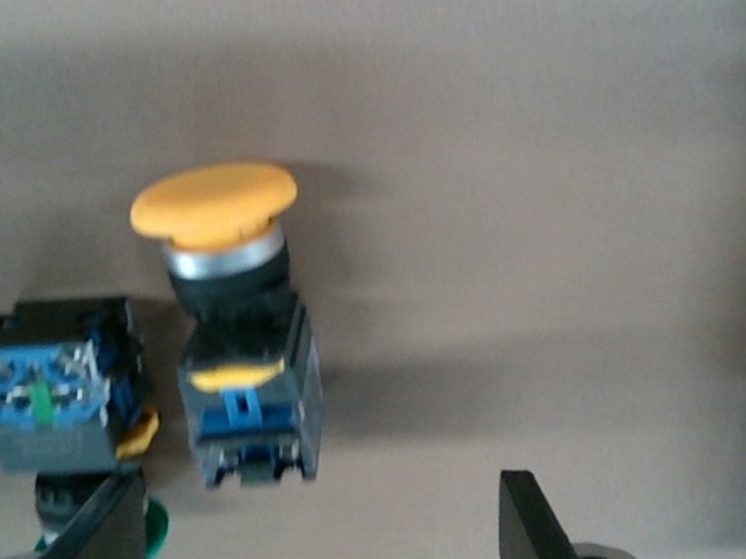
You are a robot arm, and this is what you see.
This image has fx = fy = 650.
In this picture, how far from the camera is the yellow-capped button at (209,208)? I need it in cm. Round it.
Its depth is about 14 cm.
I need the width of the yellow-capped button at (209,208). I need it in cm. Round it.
4 cm wide.
